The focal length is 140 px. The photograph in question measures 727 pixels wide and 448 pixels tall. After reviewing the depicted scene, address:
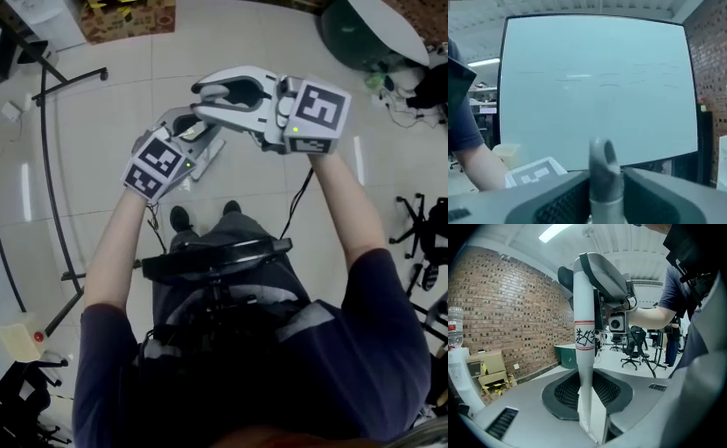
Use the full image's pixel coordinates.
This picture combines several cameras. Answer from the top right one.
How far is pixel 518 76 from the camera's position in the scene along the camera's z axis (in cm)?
74.5

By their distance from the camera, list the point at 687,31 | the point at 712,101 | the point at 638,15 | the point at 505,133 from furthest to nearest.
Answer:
the point at 638,15 > the point at 687,31 > the point at 712,101 > the point at 505,133

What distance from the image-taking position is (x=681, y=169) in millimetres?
1562

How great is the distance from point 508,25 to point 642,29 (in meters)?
0.825

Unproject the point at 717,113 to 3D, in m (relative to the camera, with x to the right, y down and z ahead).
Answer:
(1.515, 0.054, 1.312)

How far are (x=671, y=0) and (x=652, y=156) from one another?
8.406 ft

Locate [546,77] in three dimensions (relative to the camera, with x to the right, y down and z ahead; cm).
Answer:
(-22.2, -18.0, 74.9)

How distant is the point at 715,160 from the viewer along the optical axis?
53.40 inches

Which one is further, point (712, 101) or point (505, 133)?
point (712, 101)

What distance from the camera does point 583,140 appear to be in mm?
752

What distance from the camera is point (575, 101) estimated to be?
2.470ft

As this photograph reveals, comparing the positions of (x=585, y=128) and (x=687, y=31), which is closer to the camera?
(x=585, y=128)

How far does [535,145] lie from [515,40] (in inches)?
23.56

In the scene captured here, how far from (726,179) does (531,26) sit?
6.000 ft

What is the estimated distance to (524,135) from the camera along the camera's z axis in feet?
2.448

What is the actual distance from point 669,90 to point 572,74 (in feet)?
1.868

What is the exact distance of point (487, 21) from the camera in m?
2.327

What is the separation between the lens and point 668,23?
2.535ft

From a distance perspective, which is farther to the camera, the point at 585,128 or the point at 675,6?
the point at 675,6

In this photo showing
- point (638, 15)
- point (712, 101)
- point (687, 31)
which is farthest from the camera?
point (638, 15)

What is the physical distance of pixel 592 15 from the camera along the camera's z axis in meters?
0.758

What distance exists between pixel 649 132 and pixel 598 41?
590mm

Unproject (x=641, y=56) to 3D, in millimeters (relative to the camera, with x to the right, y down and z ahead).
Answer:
(311, -325, 764)
